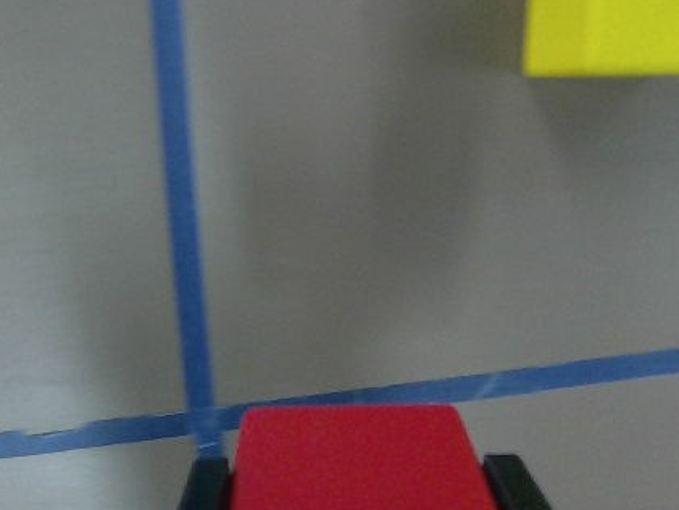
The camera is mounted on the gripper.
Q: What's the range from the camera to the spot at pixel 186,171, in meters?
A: Looks like 0.253 m.
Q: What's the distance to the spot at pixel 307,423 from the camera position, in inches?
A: That's 6.3 in.
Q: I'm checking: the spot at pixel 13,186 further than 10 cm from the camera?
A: Yes
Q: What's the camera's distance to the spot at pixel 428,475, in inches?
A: I'd estimate 5.6 in.
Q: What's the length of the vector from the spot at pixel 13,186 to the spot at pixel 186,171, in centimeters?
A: Around 5.8 cm, point to point.
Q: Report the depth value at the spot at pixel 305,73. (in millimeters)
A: It's 251 mm away.
